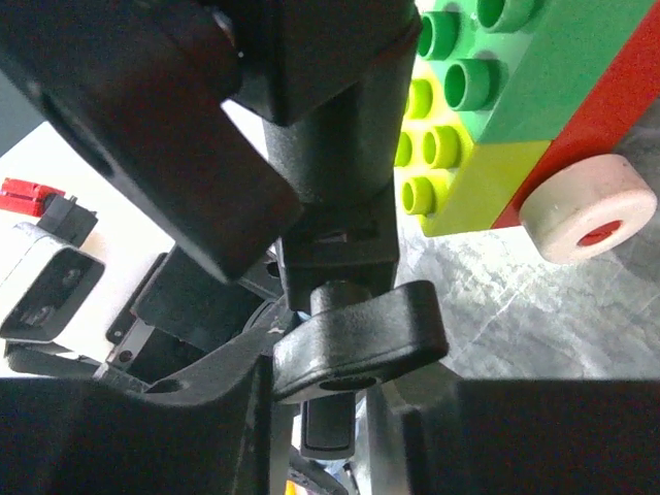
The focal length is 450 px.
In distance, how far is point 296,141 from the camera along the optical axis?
8.2 cm

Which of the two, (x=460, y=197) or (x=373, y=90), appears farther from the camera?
(x=460, y=197)

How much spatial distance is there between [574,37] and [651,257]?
60 millimetres

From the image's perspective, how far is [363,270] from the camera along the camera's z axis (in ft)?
0.336

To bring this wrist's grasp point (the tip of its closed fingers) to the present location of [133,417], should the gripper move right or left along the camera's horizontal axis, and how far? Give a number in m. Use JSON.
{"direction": "left", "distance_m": 0.019}

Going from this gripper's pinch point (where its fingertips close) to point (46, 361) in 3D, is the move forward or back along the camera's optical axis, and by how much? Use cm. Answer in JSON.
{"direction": "forward", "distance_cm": 11.0}

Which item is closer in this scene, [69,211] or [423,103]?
[423,103]

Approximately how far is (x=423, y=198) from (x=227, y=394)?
6.3 cm

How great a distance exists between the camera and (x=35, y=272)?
17.3cm

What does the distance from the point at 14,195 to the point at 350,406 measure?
0.526 feet

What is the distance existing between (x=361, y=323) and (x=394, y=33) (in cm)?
4.7

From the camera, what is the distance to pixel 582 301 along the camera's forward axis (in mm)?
124

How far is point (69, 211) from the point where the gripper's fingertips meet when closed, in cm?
12.2

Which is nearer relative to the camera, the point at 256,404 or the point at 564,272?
the point at 256,404

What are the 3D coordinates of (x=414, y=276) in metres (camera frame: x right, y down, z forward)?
(0.044, 0.015, 0.231)

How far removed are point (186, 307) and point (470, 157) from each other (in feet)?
0.562

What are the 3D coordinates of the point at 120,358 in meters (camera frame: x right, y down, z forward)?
(-0.098, 0.052, 0.214)

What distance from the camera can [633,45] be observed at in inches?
3.00

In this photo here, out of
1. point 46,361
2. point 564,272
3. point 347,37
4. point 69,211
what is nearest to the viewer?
point 347,37

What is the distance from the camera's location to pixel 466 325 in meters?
0.186

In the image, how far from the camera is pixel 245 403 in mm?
75

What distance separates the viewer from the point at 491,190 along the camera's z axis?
101mm

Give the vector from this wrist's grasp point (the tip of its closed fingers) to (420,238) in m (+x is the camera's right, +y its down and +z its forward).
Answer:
(0.044, -0.022, 0.068)

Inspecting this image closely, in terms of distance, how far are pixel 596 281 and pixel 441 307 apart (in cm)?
9.1

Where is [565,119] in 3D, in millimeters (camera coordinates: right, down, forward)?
(47, -25, 86)

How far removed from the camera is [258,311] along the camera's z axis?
0.240 m

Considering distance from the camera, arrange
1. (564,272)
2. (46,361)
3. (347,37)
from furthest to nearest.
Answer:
(46,361)
(564,272)
(347,37)
